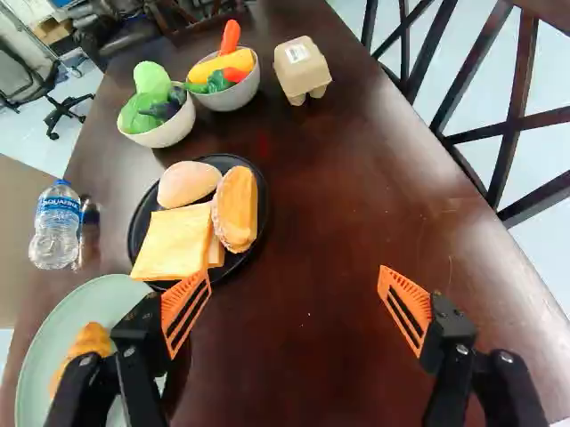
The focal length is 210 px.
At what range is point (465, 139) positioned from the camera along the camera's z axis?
55.2cm

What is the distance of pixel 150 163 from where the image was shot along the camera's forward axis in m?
0.466

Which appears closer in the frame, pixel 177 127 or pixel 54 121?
pixel 177 127

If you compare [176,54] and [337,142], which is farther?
[176,54]

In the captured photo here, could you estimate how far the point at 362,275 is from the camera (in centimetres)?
27.7

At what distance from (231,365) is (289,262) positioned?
0.476ft

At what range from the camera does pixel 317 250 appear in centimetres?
30.5

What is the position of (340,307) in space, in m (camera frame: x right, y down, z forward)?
(0.059, 0.106, 0.265)

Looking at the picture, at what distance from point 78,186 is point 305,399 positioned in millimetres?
635

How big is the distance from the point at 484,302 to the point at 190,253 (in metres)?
0.369

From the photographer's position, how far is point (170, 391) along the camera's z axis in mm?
262

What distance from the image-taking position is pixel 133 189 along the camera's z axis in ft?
1.447

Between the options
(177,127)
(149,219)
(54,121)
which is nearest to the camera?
(149,219)

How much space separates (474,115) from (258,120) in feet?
4.438

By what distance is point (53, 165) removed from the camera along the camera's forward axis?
73.59 inches

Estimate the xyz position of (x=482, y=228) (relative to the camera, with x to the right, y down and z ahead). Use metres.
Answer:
(0.246, 0.007, 0.273)

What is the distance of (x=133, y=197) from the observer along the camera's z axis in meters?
0.432
